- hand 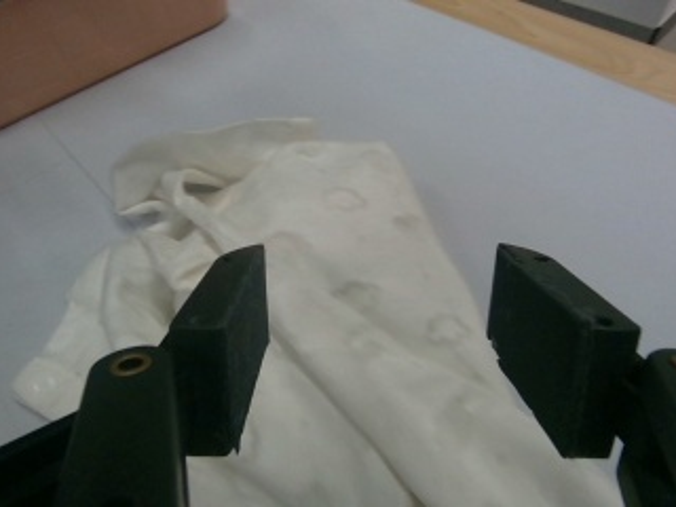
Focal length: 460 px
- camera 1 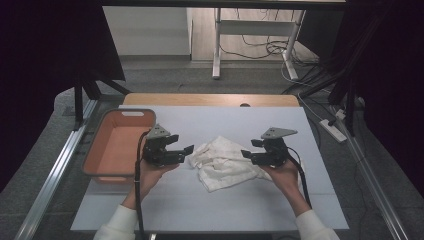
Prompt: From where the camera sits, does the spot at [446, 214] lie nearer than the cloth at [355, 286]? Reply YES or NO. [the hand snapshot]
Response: NO.

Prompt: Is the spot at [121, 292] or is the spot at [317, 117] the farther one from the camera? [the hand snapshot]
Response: The spot at [317, 117].

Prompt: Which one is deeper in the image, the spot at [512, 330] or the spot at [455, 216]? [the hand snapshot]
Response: The spot at [455, 216].

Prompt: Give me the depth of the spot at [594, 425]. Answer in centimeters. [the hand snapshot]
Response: About 7cm.

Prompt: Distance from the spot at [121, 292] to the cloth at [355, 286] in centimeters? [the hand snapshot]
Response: About 11cm.

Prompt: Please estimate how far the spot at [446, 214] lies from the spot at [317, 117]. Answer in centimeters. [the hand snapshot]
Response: About 12cm.

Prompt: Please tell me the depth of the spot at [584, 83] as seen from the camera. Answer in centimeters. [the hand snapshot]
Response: About 31cm.

